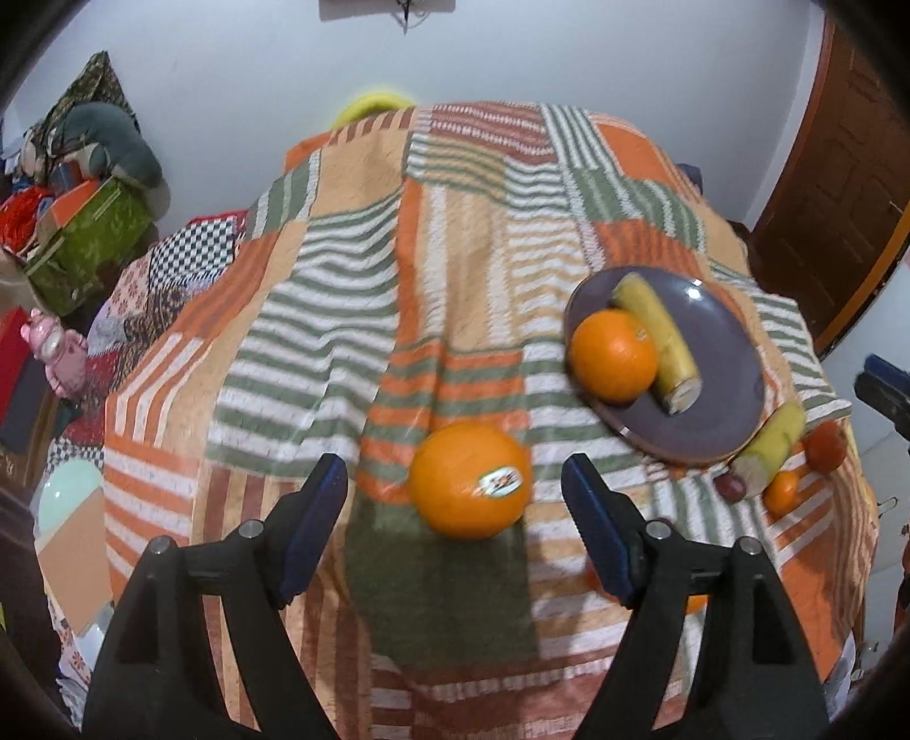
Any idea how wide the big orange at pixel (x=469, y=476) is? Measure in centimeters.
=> approximately 6.3 centimeters
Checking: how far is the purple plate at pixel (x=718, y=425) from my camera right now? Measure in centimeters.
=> approximately 21.0 centimeters
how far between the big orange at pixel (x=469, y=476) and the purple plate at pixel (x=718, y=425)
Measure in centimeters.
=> approximately 20.1 centimeters
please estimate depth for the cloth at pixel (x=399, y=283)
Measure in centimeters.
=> approximately 27.6 centimeters
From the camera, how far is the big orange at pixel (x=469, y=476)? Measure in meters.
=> approximately 0.161 meters
